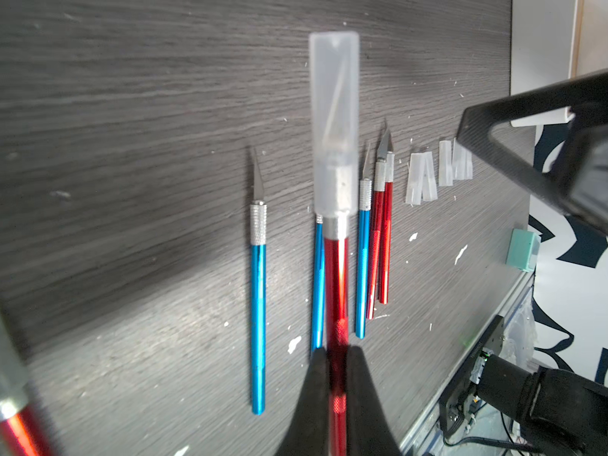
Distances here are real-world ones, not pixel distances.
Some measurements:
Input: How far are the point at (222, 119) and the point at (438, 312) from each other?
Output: About 28.8cm apart.
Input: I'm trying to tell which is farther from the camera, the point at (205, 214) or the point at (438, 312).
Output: The point at (438, 312) is the more distant one.
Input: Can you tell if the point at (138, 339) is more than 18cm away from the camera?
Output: no
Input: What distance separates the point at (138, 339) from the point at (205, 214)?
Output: Just about 5.6cm.
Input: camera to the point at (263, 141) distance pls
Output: Close to 13.1cm.
